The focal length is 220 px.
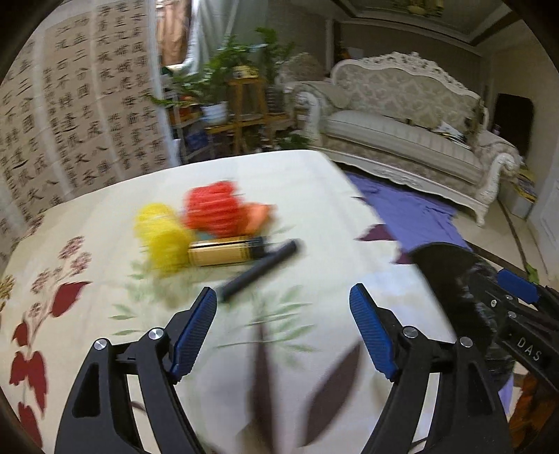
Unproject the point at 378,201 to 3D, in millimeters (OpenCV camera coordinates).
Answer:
(650, -225, 1343)

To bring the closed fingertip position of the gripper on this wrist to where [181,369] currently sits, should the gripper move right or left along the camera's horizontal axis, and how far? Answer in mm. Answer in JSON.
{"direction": "left", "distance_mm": 38}

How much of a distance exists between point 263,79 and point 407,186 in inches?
52.57

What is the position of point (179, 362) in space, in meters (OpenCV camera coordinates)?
(-0.038, 0.048, 0.063)

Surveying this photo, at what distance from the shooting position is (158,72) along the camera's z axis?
72.4cm

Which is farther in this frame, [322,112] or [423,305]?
[322,112]

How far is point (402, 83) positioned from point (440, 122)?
51.2 cm

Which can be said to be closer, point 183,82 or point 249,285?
point 249,285

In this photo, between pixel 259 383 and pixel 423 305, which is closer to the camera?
pixel 259 383

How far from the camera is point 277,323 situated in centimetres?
15.5

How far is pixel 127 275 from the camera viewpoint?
186 millimetres

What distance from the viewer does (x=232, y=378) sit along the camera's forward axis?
12.2 cm

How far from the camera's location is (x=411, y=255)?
0.943 feet

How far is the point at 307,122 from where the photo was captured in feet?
5.10

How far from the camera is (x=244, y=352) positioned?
0.14 metres

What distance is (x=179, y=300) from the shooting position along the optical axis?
6.65 inches

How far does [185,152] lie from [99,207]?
1.22m

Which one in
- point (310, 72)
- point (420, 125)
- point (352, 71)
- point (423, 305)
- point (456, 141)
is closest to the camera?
point (423, 305)

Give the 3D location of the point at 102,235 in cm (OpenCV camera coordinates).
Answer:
(-26.6, 0.1, 23.4)

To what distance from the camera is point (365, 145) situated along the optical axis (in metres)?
1.41

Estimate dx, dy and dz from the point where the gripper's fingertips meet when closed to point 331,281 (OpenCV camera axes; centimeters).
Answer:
(4.3, 0.6, 5.2)

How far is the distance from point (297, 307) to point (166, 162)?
120.0cm

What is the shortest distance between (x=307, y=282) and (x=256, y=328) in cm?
6.0

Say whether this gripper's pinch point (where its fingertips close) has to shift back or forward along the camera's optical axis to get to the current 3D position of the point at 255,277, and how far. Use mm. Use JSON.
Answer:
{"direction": "forward", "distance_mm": 52}

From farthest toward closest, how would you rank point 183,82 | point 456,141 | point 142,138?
point 456,141, point 183,82, point 142,138

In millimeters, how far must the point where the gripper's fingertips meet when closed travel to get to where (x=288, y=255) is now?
71

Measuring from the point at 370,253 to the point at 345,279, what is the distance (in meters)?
0.04
